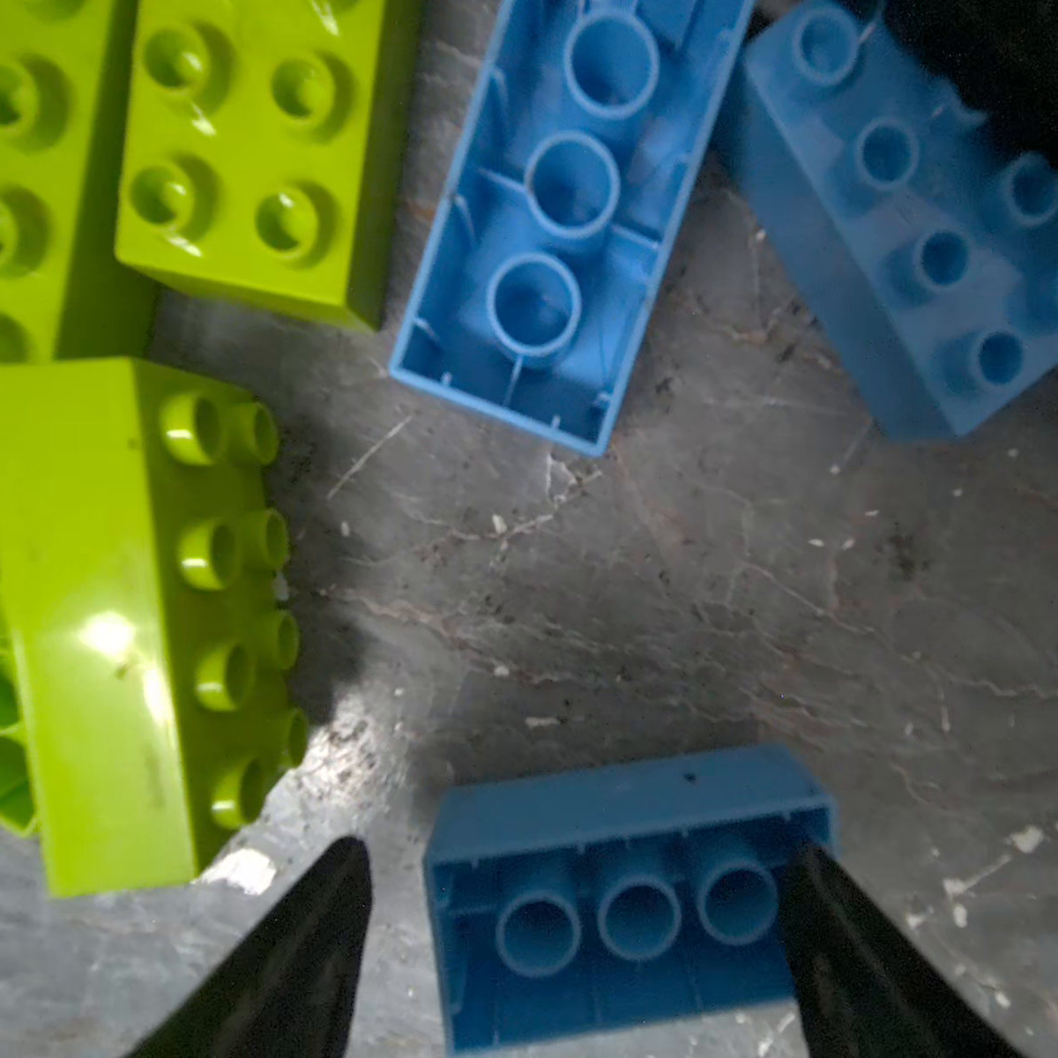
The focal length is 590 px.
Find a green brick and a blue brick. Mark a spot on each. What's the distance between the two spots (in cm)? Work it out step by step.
Green brick: at (125, 450), depth ≈ 7.3 cm
Blue brick: at (601, 879), depth ≈ 9.3 cm
Difference in the image plane ≈ 8.5 cm
Depth difference = 9.3 - 7.3 = 2.0 cm
Distance = sqrt(difference in the image plane^2 + depth difference^2) = sqrt(8.5^2 + 2.0^2) = 8.7 cm
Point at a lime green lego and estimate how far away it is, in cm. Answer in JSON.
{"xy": [272, 90], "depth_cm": 7.8}
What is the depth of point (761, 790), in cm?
9.6
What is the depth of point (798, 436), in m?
0.110
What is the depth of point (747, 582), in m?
0.112
